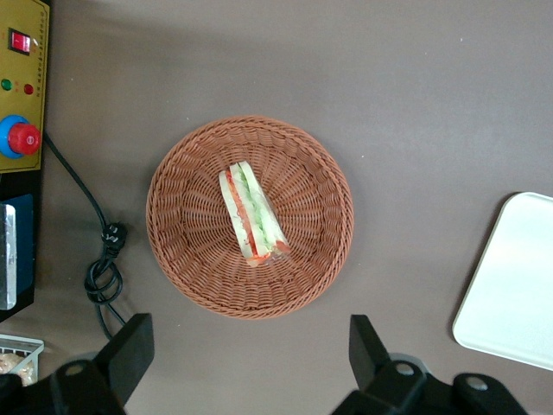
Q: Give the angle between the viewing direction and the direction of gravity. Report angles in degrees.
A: 10
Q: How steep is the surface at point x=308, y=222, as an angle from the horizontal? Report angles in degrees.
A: 12
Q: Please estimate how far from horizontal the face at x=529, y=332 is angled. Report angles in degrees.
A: 1
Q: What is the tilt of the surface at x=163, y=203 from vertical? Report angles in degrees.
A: 36
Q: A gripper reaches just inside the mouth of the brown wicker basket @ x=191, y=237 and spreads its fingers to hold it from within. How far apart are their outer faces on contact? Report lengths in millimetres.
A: 273
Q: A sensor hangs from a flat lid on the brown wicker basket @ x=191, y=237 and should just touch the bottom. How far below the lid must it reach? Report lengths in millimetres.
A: 48
